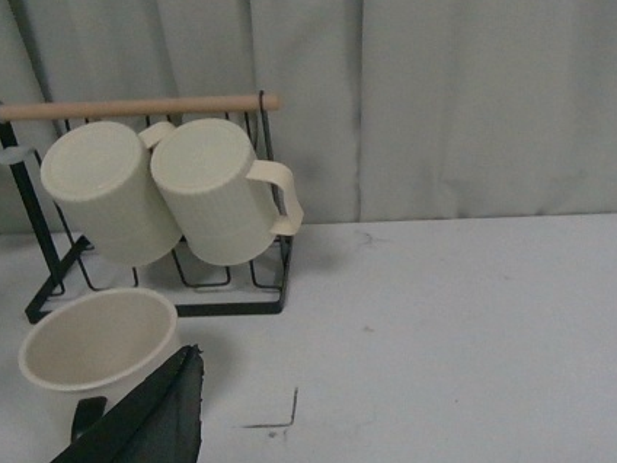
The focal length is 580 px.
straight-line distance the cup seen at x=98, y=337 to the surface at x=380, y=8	33.5 centimetres
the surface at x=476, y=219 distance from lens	62.3 centimetres
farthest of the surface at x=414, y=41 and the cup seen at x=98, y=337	the surface at x=414, y=41
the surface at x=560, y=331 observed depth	46.6 centimetres
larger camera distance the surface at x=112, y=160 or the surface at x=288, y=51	the surface at x=288, y=51
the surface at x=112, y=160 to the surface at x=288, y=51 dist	17.7 centimetres
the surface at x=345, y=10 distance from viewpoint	48.4 centimetres
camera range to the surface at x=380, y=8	47.3 centimetres
